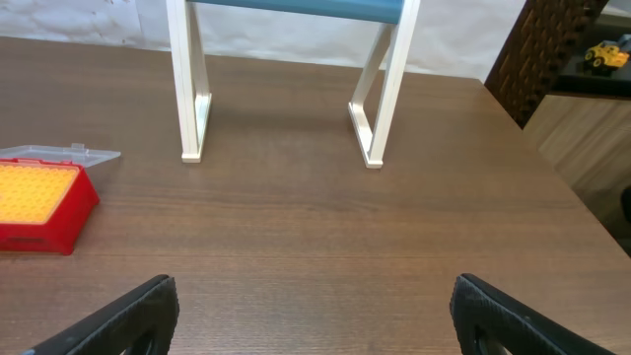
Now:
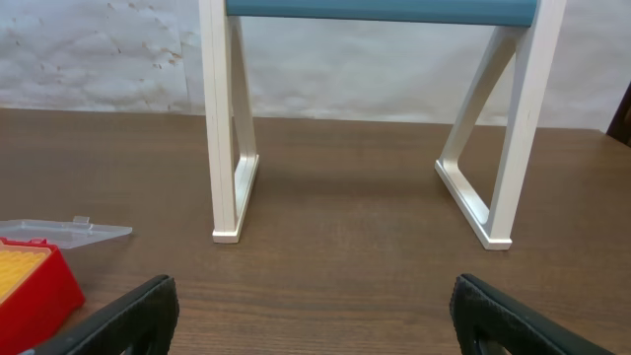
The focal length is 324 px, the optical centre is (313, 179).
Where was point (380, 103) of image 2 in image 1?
[313, 47]
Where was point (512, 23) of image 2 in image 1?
[385, 21]
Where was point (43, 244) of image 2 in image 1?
[71, 164]
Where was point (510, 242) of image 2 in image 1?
[381, 163]
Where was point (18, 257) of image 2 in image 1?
[57, 172]
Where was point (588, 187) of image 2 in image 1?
[449, 126]
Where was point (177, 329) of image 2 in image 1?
[166, 215]
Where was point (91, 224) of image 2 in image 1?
[86, 149]
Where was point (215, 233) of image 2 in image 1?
[183, 156]
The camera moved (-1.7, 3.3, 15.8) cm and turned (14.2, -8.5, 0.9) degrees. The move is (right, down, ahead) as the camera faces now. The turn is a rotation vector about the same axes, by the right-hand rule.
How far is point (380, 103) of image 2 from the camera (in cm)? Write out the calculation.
Same point in image 1: (313, 47)
Lens distortion: small
Without the rotation = (313, 47) rotated by (-14.2, 8.5, -0.9) degrees = (359, 133)
Shift in y = 133 - 103 = 30 px
Pixels from centre = 133 - 179 = -46 px
Depth = (focal length * move down - pixels from centre * move ahead) / shift = (324 * 3.3 - (-46) * 15.8) / 30 = (1069.2 - (-726.8)) / 30 = 1796 / 30 = 59.9 cm
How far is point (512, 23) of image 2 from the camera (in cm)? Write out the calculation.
Same point in image 1: (385, 21)
Lens distortion: small
Without the rotation = (385, 21) rotated by (-14.2, 8.5, -0.9) degrees = (427, 106)
Shift in x = 427 - 512 = -85 px
Pixels from centre = 427 - 313 = 114 px
Depth = (focal length * move right - pixels from centre * move ahead) / shift = (324 * (-1.7) - 114 * 15.8) / (-85) = (-550.8 - 1801.2) / (-85) = -2352 / (-85) = 27.7 cm
